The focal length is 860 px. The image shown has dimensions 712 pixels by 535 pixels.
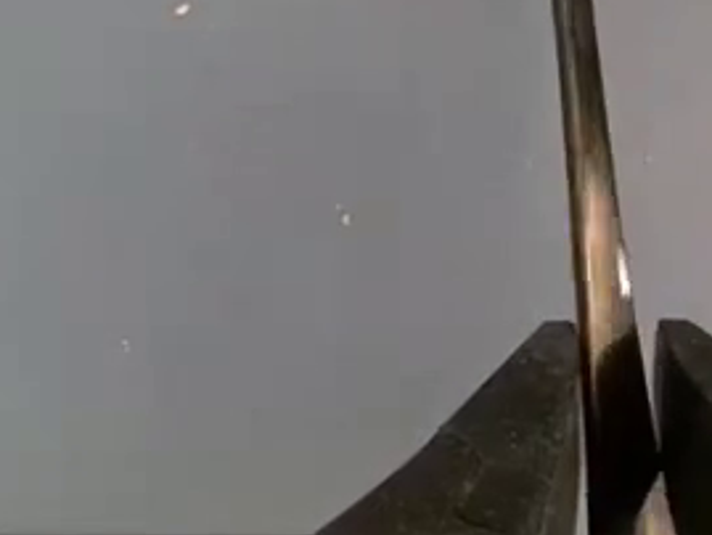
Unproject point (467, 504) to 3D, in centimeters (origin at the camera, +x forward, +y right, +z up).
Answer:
(6.2, 0.8, -1.7)

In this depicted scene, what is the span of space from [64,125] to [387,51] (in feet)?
0.136

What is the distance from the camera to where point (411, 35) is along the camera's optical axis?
11.9 cm

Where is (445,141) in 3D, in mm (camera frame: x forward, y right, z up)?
(122, 13, 18)

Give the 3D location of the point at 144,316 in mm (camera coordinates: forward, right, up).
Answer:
(118, -26, -6)

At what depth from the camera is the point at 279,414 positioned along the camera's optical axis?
12.4cm

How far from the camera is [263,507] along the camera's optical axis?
0.126 metres

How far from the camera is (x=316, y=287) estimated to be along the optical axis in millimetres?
122

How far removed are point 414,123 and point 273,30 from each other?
0.073 ft

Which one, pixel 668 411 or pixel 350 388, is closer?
pixel 668 411

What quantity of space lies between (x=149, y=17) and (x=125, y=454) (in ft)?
0.184

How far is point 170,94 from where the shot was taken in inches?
4.51

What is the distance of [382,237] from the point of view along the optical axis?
0.123 metres

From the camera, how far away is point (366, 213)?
0.400 feet

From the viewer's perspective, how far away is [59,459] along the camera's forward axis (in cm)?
11.9

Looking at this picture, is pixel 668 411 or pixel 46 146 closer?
pixel 668 411

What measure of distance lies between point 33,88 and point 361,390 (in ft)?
0.188

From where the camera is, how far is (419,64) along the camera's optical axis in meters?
0.120

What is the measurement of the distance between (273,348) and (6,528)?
3.9cm

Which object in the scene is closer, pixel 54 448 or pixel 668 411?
pixel 668 411
